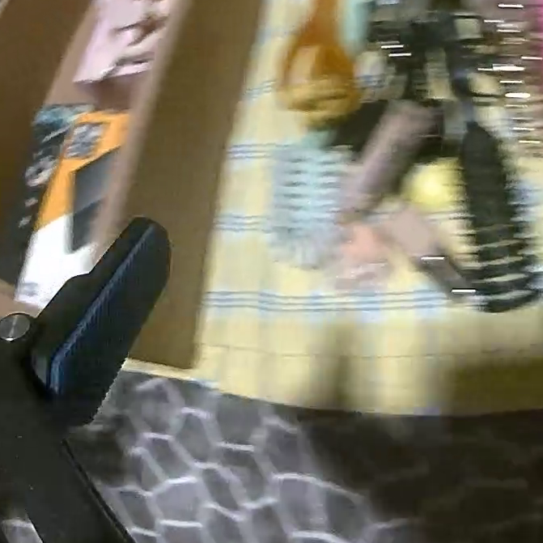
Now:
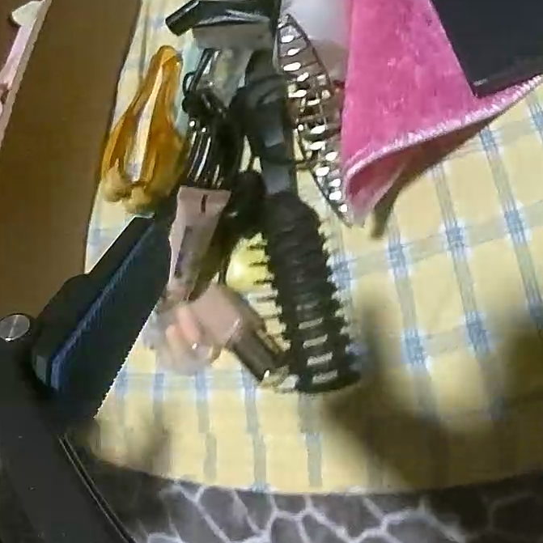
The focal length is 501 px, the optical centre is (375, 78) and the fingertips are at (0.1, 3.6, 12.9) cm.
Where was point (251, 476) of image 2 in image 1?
[428, 399]
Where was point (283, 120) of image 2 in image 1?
[469, 58]
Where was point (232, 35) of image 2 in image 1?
out of view
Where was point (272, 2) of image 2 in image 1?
out of view
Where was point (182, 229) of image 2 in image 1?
[385, 142]
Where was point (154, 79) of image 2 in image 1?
[323, 3]
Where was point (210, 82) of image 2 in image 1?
[407, 11]
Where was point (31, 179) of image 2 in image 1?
[191, 79]
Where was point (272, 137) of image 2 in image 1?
[459, 71]
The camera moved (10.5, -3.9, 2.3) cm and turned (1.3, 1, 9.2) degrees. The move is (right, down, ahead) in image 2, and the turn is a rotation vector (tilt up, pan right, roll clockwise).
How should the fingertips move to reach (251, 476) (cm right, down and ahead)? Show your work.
Same point in image 1: (428, 399)
Lens distortion: too large to triangulate
Estimated depth ≈ 18.3 cm
Right of the camera ≈ -6.1 cm
Down from the camera ≈ 19.6 cm
Offset = (right, down, depth) − fingertips = (-6.1, 19.6, 18.3) − (0.1, 3.6, 12.9) = (-6.2, 16.0, 5.4) cm
Between the fingers? no
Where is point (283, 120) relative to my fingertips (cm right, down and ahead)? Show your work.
Same point in image 1: (469, 58)
Lens distortion: small
Without the rotation = (469, 58) rotated by (-1.3, -1, -9.2) degrees = (456, 55)
Parallax in x = 456 − 283 = 173 px
Pixels from centre = 456 − 375 = 81 px
Depth = (focal length × move right − pixels from centre × move ahead) ÷ parallax = (501 × 10.5 − 81 × 2.3) ÷ 173 = (5260.5 − 186.3) ÷ 173 = 5074.2 ÷ 173 = 29.3 cm
Right of the camera = (x − centre x) × depth ÷ focal length = (283 − 375) × 29.3 ÷ 501 = -5.4 cm
Down from the camera = (y − centre y) × depth ÷ focal length = (120 − 78) × 29.3 ÷ 501 = 2.5 cm
Offset = (right, down, depth) − fingertips = (-5.4, 2.5, 29.3) − (0.1, 3.6, 12.9) = (-5.5, -1.1, 16.4) cm
Between the fingers? no
